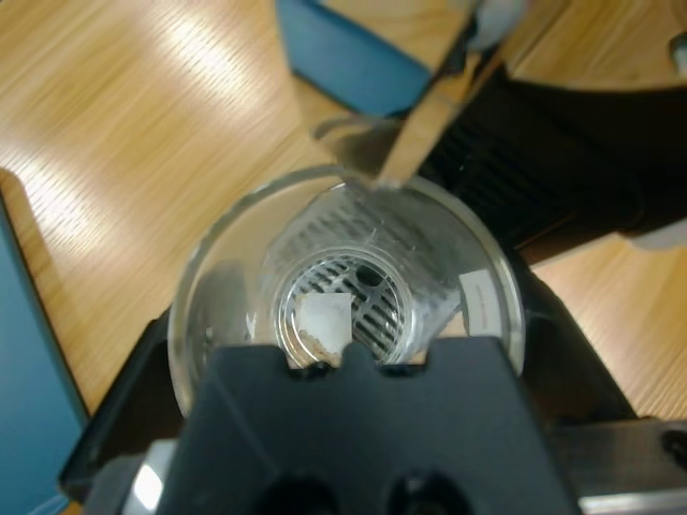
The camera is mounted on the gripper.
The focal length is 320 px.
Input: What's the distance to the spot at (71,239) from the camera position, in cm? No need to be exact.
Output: ~19cm
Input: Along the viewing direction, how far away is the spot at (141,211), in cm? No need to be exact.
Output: ~19cm
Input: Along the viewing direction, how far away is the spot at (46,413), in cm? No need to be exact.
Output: ~17cm
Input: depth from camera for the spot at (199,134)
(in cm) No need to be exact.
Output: ~20cm
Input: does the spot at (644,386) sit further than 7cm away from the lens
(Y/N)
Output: Y
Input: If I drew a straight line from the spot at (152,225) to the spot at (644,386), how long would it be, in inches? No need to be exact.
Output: ~11in
